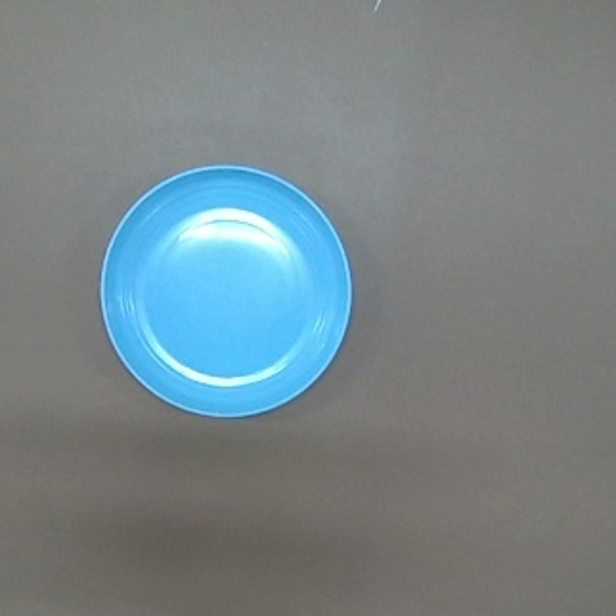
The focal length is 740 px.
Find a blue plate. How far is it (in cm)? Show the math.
Pixel: (224, 286)
Edges: (137, 202), (314, 379)
Apparent size = √((314 − 137)² + (379 − 202)²) = 250 px
Real size ≈ 19.7 cm
Depth = focal length × real size ÷ apparent size = 740 × 19.7 ÷ 250 = 58.3 cm
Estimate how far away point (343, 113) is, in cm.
58.6
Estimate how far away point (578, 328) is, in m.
0.622
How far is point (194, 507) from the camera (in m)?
0.645
